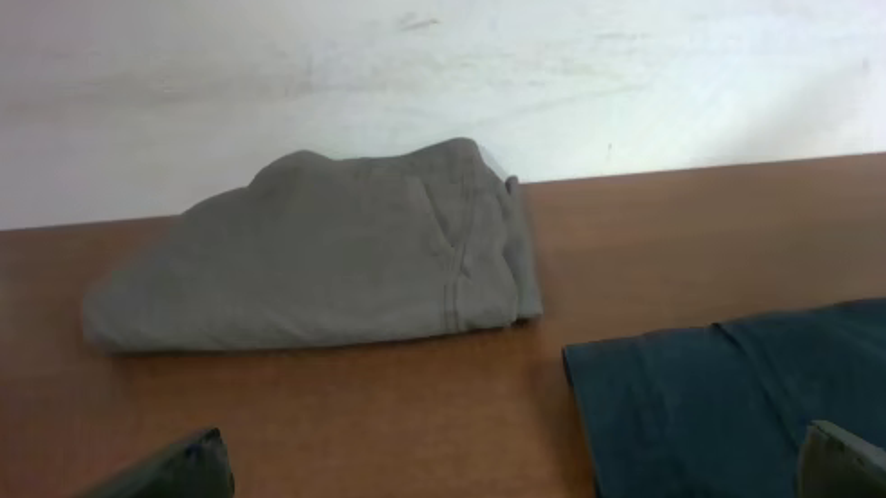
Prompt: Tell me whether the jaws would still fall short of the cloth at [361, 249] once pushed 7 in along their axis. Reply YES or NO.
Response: YES

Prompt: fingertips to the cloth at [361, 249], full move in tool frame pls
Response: 122 mm left; 130 mm down; 343 mm forward

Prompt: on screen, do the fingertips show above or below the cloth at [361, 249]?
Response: below

